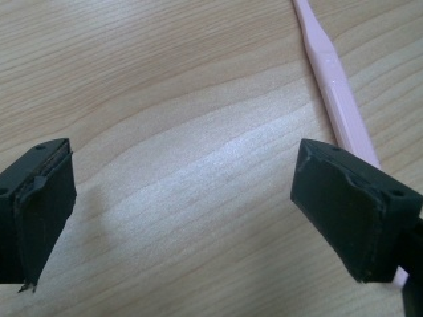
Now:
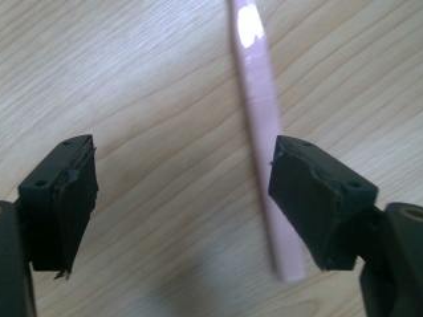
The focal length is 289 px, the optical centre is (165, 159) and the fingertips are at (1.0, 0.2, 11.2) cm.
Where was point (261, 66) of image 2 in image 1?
[335, 68]
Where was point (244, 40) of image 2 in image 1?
[316, 49]
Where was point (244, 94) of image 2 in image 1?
[320, 88]
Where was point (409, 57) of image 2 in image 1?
out of view
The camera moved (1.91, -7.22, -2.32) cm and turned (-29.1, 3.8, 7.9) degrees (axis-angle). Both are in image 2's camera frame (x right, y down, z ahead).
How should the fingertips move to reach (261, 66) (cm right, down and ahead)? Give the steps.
Same point in image 1: (335, 68)
Lens distortion: small
Corrected for the turn = (335, 68) rotated by (29.1, -3.8, -7.9) degrees = (341, -171)
Shift in y = -171 − 66 = -237 px
Pixels from centre = -171 − 159 = -330 px
Depth = (focal length × move down − pixels from centre × move ahead) ÷ shift = (289 × (-7.22) − (-330) × (-2.32)) ÷ (-237) = (-2086.58 − 765.6) ÷ (-237) = -2852.18 ÷ (-237) = 12.0 cm
Right of the camera = (x − centre x) × depth ÷ focal length = (261 − 165) × 12.0 ÷ 289 = 4.0 cm
Down from the camera = (y − centre y) × depth ÷ focal length = (66 − 159) × 12.0 ÷ 289 = -3.9 cm
Offset = (right, down, depth) − fingertips = (4.0, -3.9, 12.0) − (1.0, 0.2, 11.2) = (3.0, -4.1, 0.8) cm
Between the fingers? no
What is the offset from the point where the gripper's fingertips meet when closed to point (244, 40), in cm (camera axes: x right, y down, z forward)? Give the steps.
Same point in image 1: (316, 49)
Lens distortion: small
Corrected for the turn = (316, 49) rotated by (29.1, -3.8, -7.9) degrees = (320, -206)
Shift in y = -206 − 40 = -246 px
Pixels from centre = -206 − 159 = -365 px
Depth = (focal length × move down − pixels from centre × move ahead) ÷ shift = (289 × (-7.22) − (-365) × (-2.32)) ÷ (-246) = (-2086.58 − 846.8) ÷ (-246) = -2933.38 ÷ (-246) = 11.9 cm
Right of the camera = (x − centre x) × depth ÷ focal length = (244 − 165) × 11.9 ÷ 289 = 3.3 cm
Down from the camera = (y − centre y) × depth ÷ focal length = (40 − 159) × 11.9 ÷ 289 = -4.9 cm
Offset = (right, down, depth) − fingertips = (3.3, -4.9, 11.9) − (1.0, 0.2, 11.2) = (2.3, -5.1, 0.7) cm
Between the fingers? no
